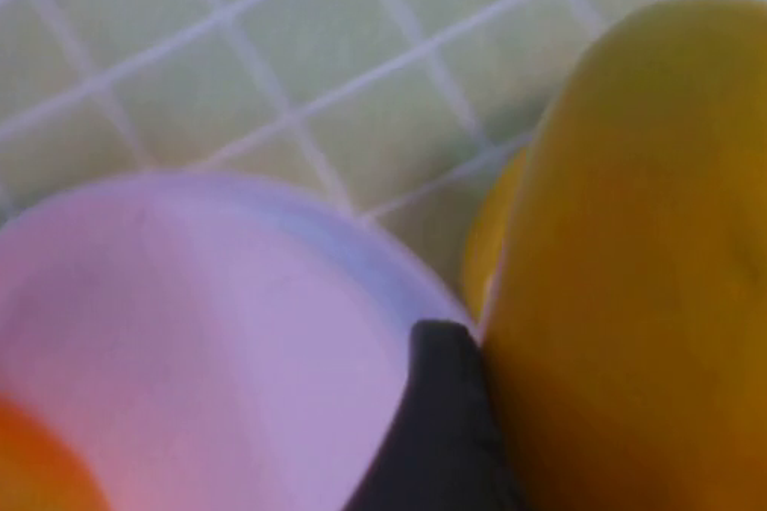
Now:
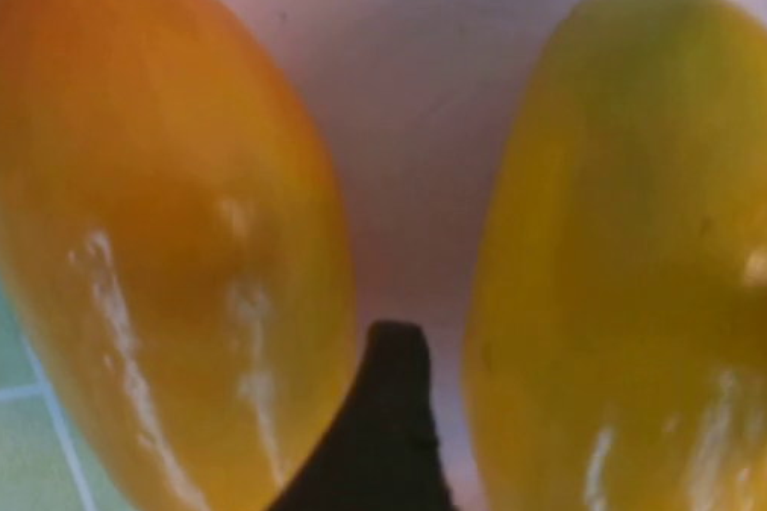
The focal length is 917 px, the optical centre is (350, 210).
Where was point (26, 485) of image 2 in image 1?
out of view
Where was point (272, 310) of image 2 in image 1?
out of view
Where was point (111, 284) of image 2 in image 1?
out of view
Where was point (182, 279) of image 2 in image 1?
out of view
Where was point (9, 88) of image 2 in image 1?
out of view
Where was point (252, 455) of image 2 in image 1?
out of view
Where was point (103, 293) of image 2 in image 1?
out of view
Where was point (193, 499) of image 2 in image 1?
out of view
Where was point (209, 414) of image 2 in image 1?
out of view
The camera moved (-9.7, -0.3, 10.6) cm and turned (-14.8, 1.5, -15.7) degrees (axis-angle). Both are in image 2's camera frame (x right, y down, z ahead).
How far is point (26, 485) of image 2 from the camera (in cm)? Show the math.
Same point in image 1: out of view, so can't triangulate
Depth by eye ≈ 23.3 cm
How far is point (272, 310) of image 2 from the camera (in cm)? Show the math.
Same point in image 1: out of view, so can't triangulate
Depth by eye ≈ 14.9 cm
